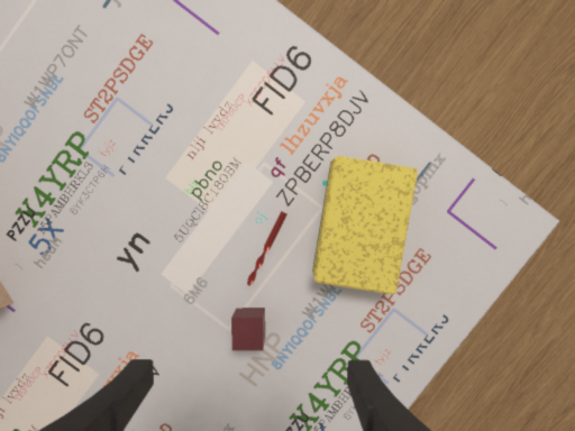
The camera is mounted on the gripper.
Prompt: So is the sponge at (364, 225) further from the camera than 50 centimetres, would you say? Return JSON.
Response: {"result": false}

Prompt: closest to cam between the spot at pixel (507, 122) and the spot at pixel (398, 393)? Return JSON.
Response: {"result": "spot at pixel (398, 393)"}

Prompt: Quick one: depth of the spot at pixel (216, 259)? Answer in cm. Return JSON.
Response: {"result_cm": 38.6}

Prompt: Depth to the block at (248, 329), please. Answer in cm. Return JSON.
Response: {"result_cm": 35.8}

Prompt: What's the depth of the spot at pixel (363, 269) in this frame? Answer in cm. Return JSON.
Response: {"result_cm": 34.6}

Prompt: Tell me the distance between the camera and the spot at pixel (346, 193). Answer in cm. Return JSON.
Response: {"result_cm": 34.2}

Prompt: What's the as-the-crow-flies distance from the block at (248, 329) to the sponge at (364, 225)? Answer in cm. Return JSON.
Response: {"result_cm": 13.5}

Prompt: From where this photo was taken, how far away is the spot at pixel (374, 342)? Answer in cm. Return JSON.
Response: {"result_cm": 38.9}

